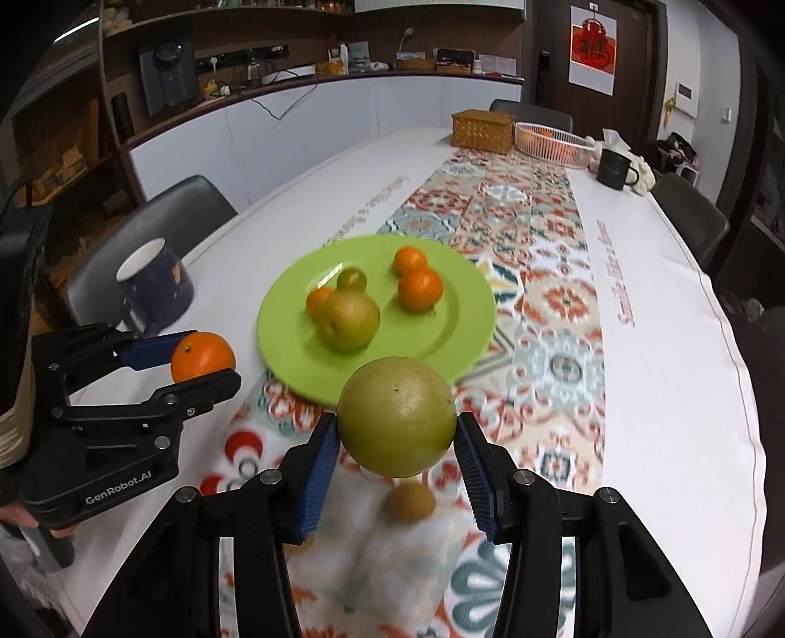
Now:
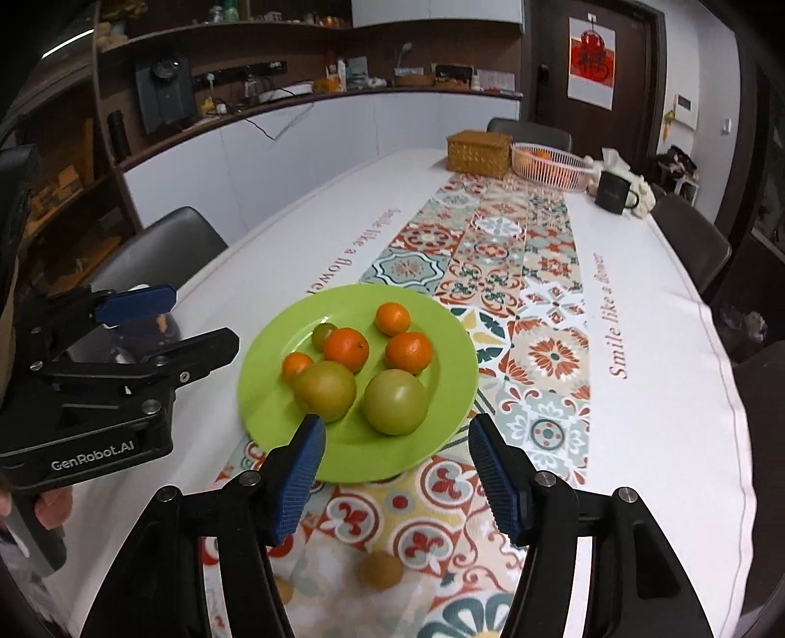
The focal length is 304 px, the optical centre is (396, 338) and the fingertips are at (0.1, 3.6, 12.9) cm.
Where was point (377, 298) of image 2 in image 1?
[394, 245]
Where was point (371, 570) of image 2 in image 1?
[400, 505]
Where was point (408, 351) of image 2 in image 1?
[427, 287]
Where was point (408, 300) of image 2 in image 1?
[425, 246]
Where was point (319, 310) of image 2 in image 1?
[337, 258]
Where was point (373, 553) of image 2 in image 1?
[401, 486]
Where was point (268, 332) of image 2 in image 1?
[287, 276]
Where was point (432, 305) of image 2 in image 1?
[448, 252]
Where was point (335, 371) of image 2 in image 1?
[359, 298]
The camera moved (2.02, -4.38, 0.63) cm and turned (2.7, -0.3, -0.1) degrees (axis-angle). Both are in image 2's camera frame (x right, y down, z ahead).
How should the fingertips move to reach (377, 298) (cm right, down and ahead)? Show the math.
Match in image 1: (394, 245)
Lens distortion: small
Without the rotation = (394, 245) rotated by (-2.7, 0.3, 0.1) degrees = (396, 260)
Disparity in y = 260 - 298 = -38 px
Pixels from centre = 260 - 338 = -78 px
Depth = (focal length * move down - pixels from centre * move ahead) / disparity = (304 * (-4.38) - (-78) * 0.63) / (-38) = (-1331.52 - (-49.14)) / (-38) = -1282.38 / (-38) = 33.7 cm
Right of the camera = (x - centre x) * depth / focal length = (377 - 396) * 33.7 / 304 = -2.1 cm
Down from the camera = (y - centre y) * depth / focal length = (298 - 338) * 33.7 / 304 = -4.4 cm
Offset = (right, down, depth) - fingertips = (-2.1, -4.4, 33.7) - (0.1, 3.6, 12.9) = (-2.2, -8.0, 20.8) cm
Between the fingers? no
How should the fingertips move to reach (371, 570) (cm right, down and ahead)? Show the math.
Match in image 1: (400, 505)
Lens distortion: too large to triangulate
Estimated depth: about 14.9 cm
Right of the camera: about -1.6 cm
Down from the camera: about 14.6 cm
Offset = (right, down, depth) - fingertips = (-1.6, 14.6, 14.9) - (0.1, 3.6, 12.9) = (-1.7, 11.0, 2.0) cm
Between the fingers? no
